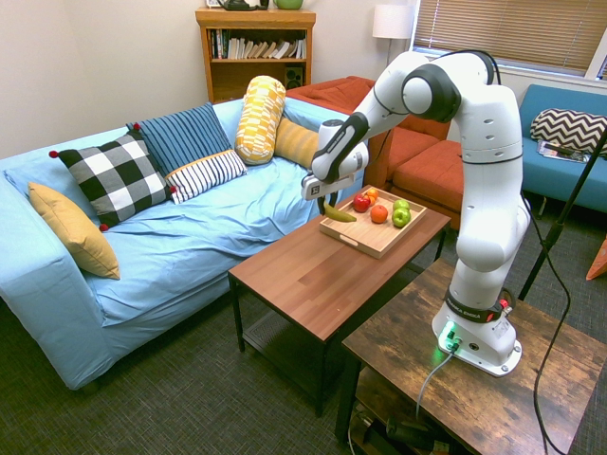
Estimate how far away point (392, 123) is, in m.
0.924
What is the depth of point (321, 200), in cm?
128.7
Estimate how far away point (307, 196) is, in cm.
123.2
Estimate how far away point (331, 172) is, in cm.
104.1
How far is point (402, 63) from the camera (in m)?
0.813
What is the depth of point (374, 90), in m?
0.899
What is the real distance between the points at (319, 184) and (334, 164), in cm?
21.3
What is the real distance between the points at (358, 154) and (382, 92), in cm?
23.9
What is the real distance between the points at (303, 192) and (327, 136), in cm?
20.7
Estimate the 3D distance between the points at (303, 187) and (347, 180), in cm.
16.8
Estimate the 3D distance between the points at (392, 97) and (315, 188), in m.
0.442
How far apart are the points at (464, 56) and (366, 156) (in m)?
0.406
